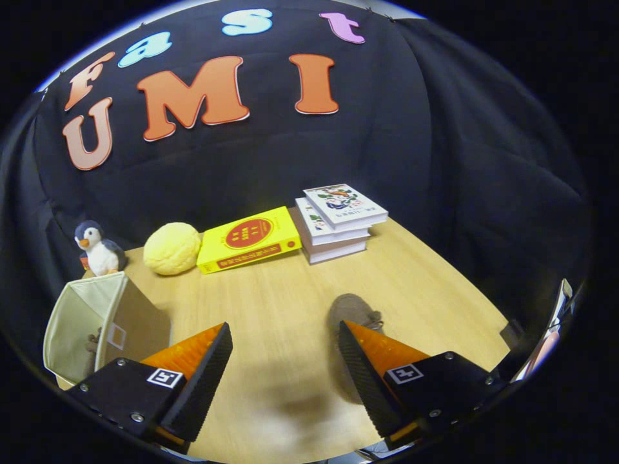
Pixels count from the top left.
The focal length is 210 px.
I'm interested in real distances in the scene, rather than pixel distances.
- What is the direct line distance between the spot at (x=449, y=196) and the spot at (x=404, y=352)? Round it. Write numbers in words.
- ninety-six centimetres
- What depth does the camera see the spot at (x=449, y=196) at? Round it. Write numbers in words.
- eighty centimetres
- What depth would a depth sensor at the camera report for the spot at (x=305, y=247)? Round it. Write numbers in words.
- fifty-two centimetres
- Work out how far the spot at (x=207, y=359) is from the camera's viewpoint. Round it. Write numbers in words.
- eight centimetres
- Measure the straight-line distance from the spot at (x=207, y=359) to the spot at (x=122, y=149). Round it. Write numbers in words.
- eighty-one centimetres
